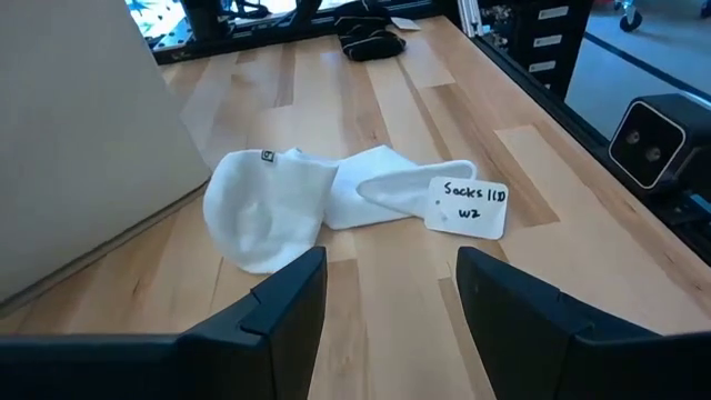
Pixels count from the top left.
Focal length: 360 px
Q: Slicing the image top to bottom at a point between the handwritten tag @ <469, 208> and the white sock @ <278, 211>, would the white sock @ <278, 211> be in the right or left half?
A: left
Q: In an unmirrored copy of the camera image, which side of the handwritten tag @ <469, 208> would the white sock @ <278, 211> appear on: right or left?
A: left
